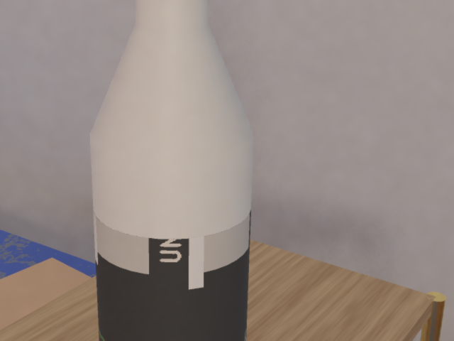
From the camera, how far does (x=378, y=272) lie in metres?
1.02

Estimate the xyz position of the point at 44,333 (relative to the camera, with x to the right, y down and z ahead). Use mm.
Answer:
(-129, 115, 508)

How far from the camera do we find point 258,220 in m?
1.11

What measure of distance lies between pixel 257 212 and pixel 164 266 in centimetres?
79.4

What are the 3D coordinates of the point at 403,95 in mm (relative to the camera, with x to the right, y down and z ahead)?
(227, -96, 930)

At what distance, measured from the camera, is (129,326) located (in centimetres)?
33.5

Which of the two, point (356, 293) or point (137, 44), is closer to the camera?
point (137, 44)

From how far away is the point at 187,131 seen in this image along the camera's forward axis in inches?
11.93

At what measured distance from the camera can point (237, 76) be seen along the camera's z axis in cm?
105.7

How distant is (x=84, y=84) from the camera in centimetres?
122.6

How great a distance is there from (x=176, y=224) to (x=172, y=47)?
7.5 cm

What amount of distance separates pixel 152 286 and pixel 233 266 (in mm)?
39

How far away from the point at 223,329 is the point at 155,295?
0.04 metres

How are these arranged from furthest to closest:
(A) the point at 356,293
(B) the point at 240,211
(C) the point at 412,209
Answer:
(C) the point at 412,209, (A) the point at 356,293, (B) the point at 240,211

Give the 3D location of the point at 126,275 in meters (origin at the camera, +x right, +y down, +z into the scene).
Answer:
(-0.045, 0.047, 0.326)

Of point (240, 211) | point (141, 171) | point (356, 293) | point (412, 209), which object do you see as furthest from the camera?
point (412, 209)

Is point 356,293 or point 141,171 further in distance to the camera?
point 356,293

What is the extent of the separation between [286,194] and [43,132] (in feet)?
1.64

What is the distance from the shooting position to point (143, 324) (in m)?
0.33

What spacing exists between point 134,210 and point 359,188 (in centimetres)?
72.6

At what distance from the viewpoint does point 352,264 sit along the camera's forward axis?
3.428ft

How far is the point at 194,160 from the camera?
0.995ft
